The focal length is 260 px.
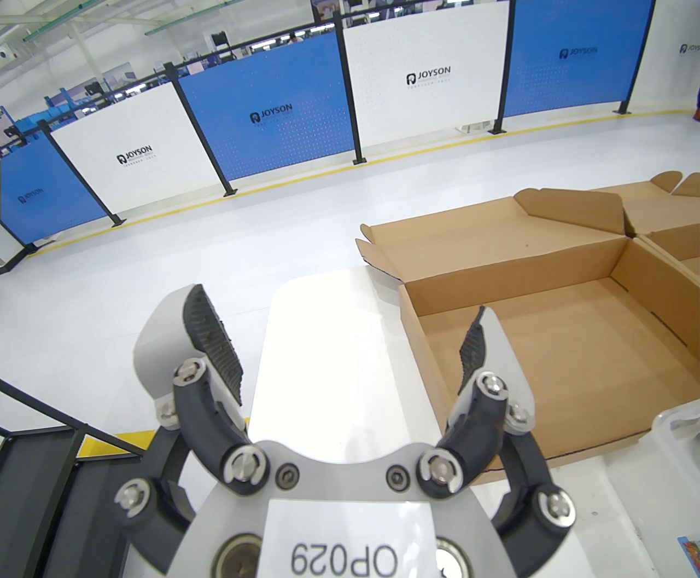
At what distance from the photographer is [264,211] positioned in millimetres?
2424

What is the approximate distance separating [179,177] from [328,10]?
2273mm

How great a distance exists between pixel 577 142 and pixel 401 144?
164.2 centimetres

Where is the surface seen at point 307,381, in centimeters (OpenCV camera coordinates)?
(-4.1, 11.6, 34.1)

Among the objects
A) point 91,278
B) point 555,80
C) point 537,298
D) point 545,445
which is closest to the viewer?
point 545,445

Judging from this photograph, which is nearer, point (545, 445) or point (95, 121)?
point (545, 445)

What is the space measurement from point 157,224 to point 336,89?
225.6cm

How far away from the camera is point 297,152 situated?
282.6 centimetres

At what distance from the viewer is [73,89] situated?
8.913ft

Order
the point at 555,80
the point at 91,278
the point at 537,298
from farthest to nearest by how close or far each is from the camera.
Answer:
the point at 555,80 → the point at 91,278 → the point at 537,298

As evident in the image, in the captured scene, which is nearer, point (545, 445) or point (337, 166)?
point (545, 445)

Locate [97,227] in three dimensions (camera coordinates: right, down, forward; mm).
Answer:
(-2888, -780, 2971)

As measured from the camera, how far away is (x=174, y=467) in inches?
3.02

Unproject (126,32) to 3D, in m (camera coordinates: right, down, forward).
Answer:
(-2.418, -2.956, 2.613)

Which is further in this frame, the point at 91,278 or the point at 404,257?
the point at 91,278

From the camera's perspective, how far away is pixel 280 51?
87.00 inches

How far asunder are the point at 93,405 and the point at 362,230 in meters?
1.635

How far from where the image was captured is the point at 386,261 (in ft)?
1.315

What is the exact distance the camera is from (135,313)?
5.612ft

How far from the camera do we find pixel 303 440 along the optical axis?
288mm

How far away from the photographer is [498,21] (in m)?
2.124

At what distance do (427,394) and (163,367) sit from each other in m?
0.275

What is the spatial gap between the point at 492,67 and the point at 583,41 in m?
0.960
